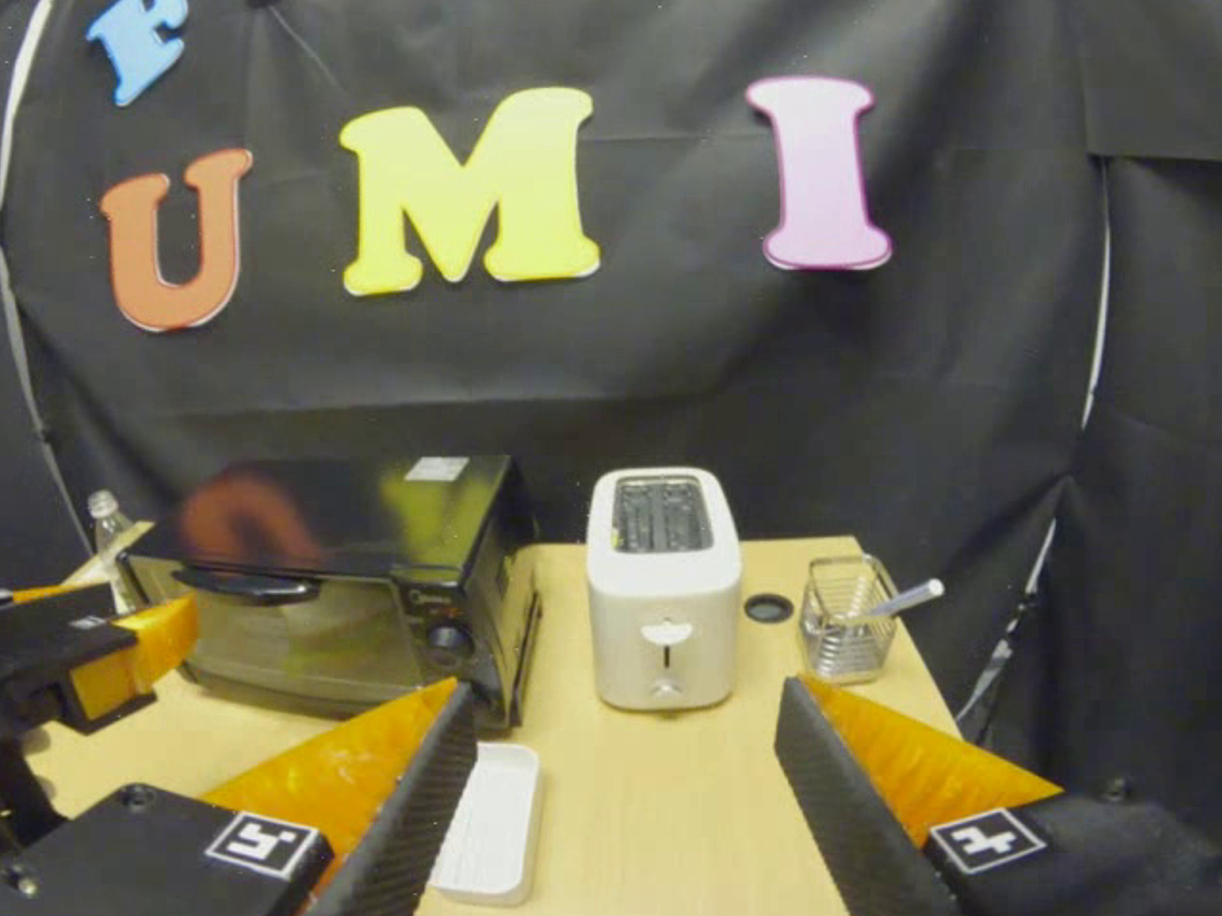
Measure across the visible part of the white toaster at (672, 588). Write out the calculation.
Real size ~ 11.5 cm
Endpoints: (589, 588), (739, 588)
Size in pixels = 739 - 589 = 150 px
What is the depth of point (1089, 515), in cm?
75.2
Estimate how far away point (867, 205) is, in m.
0.697
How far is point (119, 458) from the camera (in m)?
0.913
